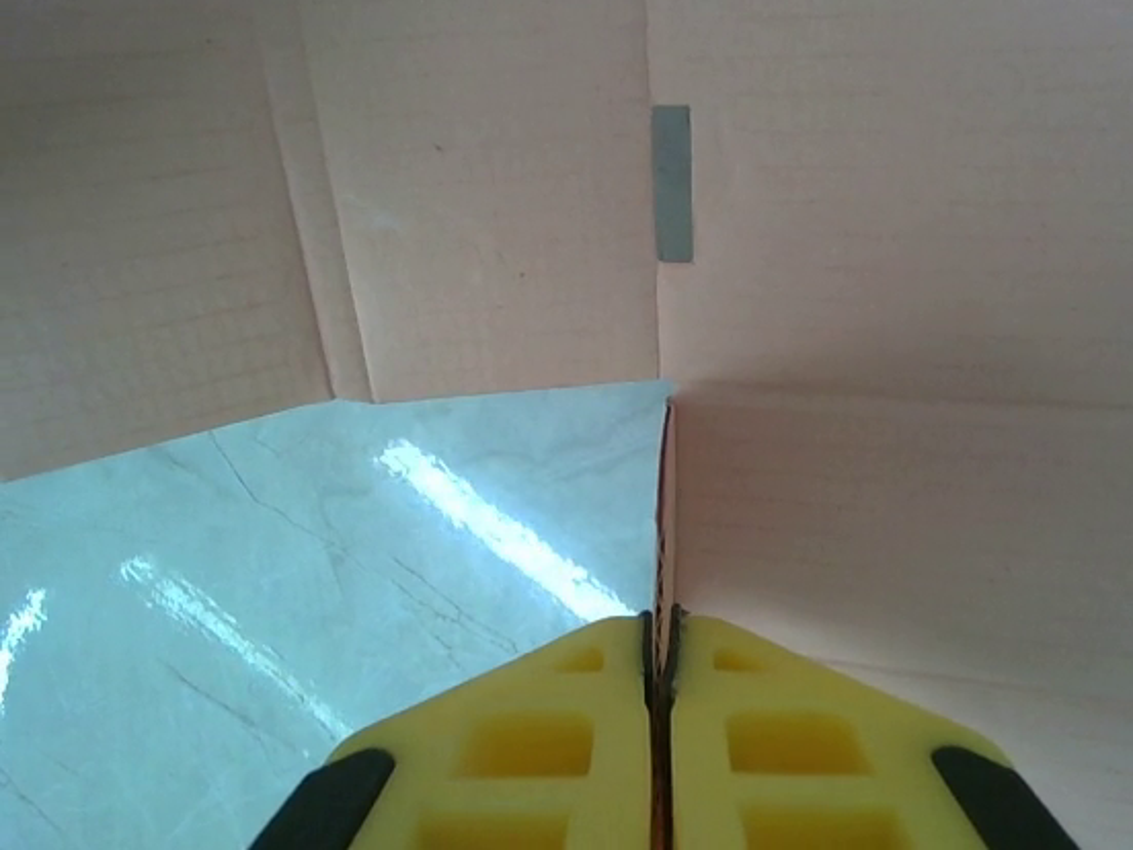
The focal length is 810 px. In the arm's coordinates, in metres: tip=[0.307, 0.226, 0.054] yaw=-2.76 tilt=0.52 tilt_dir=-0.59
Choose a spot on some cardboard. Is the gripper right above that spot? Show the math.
Cardboard: at (982, 335)
Going straight down, the gripper lands at: (711, 599)
Gap right in the image ≈ 0.036 m
Gap up in the image ≈ 0.037 m
Image right, in the arm's axes = (cos(yaw), sin(yaw)) = (cos(-2.76), sin(-2.76)) = (-0.928, -0.372)
Image up, in the arm's axes = (-sin(yaw), cos(yaw)) = (0.372, -0.928)
Move = gap right * image right + gap up * image up = 0.036 * (-0.928, -0.372) + 0.037 * (0.372, -0.928) = (-0.020, -0.048) m
Goal = tip + move = (0.307, 0.226) + (-0.020, -0.048) = (0.287, 0.178) m
Length of the move = sqrt((-0.020)^2 + (-0.048)^2) = 0.052 m
Lined up (within 0.02 m)? 0.052 >= 0.02, so no
